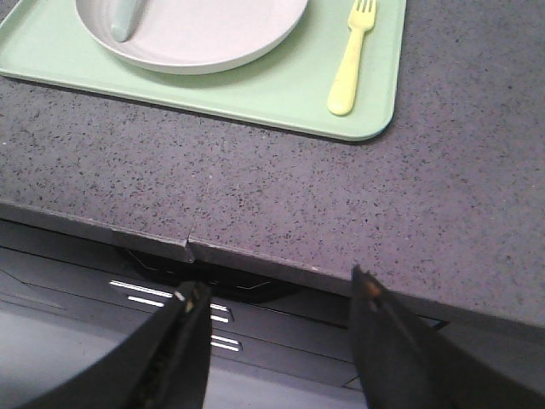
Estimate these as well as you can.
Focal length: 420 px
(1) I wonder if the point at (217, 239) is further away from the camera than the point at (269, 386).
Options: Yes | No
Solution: No
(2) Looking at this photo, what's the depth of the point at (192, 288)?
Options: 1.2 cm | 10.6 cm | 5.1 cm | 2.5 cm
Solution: 10.6 cm
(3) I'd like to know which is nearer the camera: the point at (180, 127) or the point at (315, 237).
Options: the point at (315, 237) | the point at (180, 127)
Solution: the point at (315, 237)
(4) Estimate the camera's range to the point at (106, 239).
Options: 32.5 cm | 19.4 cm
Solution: 32.5 cm
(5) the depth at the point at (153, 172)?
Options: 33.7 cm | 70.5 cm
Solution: 33.7 cm
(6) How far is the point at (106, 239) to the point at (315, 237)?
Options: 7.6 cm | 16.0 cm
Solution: 16.0 cm
